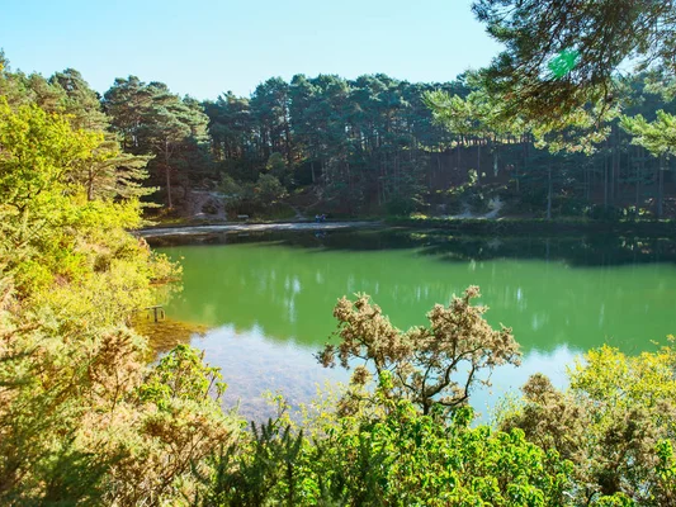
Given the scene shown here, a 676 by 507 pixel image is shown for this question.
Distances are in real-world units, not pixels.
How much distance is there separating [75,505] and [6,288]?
4004mm

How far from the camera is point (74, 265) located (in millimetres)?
13513

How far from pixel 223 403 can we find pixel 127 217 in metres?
9.79

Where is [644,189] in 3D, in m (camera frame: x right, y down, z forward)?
(26.36, -5.51, 41.83)

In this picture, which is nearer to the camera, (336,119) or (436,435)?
(436,435)

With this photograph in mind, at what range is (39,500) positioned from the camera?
2642 mm

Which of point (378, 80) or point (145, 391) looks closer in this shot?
point (145, 391)

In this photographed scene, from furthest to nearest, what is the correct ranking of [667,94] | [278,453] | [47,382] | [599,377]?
[599,377] > [667,94] > [47,382] > [278,453]

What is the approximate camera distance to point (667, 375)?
853 centimetres

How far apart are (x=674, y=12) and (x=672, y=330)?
1319cm

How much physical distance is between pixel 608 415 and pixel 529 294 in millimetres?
15170

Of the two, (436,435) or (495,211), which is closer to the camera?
(436,435)

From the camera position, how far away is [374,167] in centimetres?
4987

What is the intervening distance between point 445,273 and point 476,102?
1939 centimetres

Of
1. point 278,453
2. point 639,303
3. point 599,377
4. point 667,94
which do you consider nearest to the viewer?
point 278,453

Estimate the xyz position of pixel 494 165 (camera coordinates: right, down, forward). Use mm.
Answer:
(16078, -9097, 50107)

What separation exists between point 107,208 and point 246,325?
20.0ft

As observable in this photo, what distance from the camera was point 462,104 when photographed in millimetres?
7474

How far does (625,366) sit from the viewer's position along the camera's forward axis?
8.51 m

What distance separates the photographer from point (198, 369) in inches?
254

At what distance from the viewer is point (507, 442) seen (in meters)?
4.76

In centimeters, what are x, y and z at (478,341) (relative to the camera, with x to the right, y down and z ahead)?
(220, 138, 759)

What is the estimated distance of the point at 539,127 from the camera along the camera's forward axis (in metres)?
6.73
